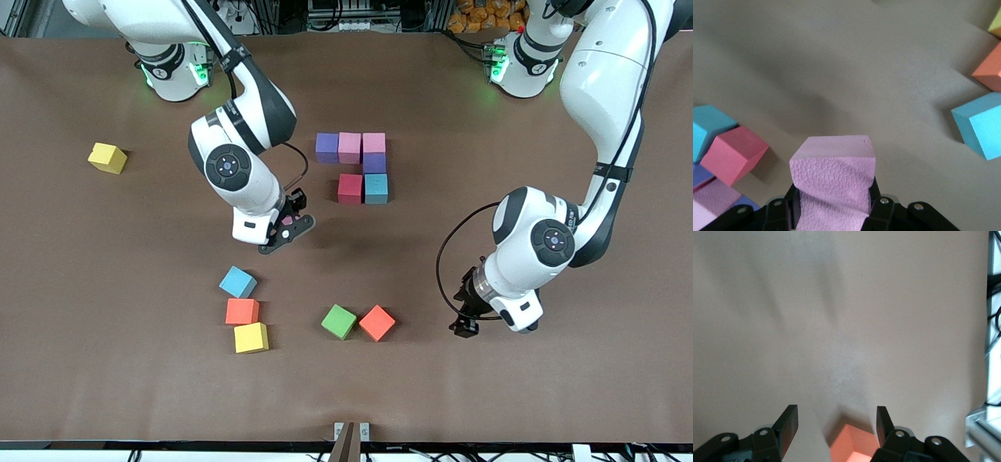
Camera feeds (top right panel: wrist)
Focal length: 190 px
Operator: If you measured straight from the pink cube located at (833, 186) to the spot at pixel (934, 108) with a ruler, what would you get, in cm?
Robot: Roughly 21.1 centimeters.
Operator: the spot at pixel (760, 133) further from lens than the pink cube located at (833, 186)
(yes/no)
Robot: yes
Operator: The spot at pixel (705, 102) is how far from the spot at pixel (933, 190), in cm?
Robot: About 42.3 centimeters, straight-line.
Operator: Identify whichever of the spot at pixel (705, 102) and the spot at pixel (784, 36) lies farther from the camera.
Robot: I'd go with the spot at pixel (705, 102).
